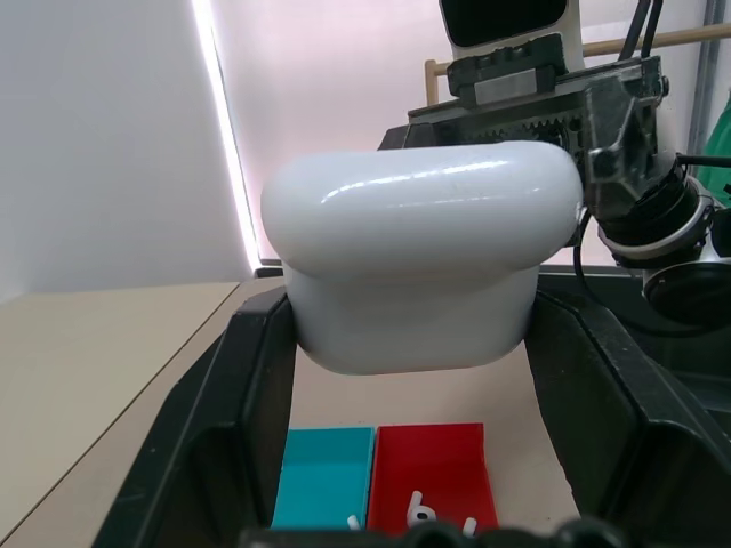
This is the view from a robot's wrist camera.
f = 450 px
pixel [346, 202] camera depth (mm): 70
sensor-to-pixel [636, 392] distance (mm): 61
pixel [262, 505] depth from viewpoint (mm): 68
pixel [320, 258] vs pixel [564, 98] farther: pixel [564, 98]
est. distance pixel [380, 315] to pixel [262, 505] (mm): 39
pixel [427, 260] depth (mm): 73
